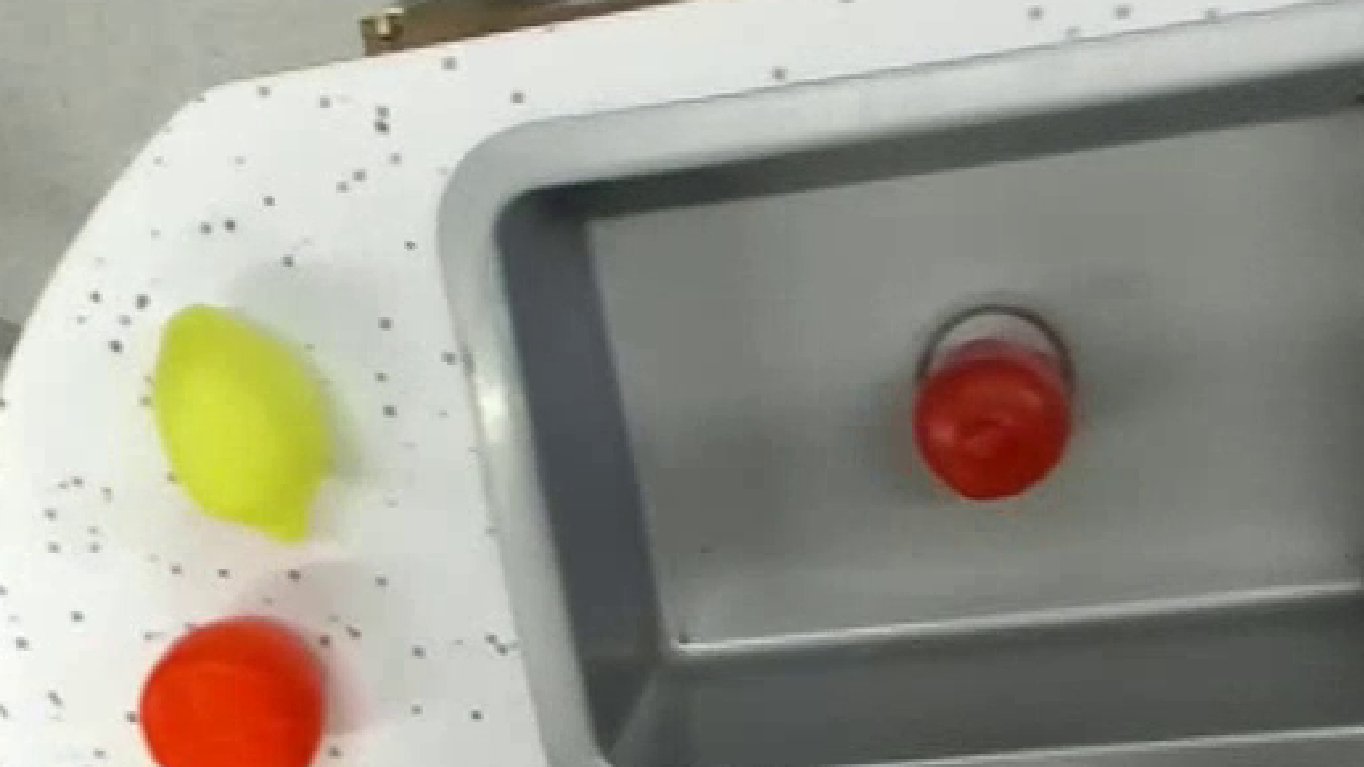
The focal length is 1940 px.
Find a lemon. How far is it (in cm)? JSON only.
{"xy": [236, 398], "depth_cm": 45.2}
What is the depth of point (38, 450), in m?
0.494
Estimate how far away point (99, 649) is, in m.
0.511
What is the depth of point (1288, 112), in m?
0.471
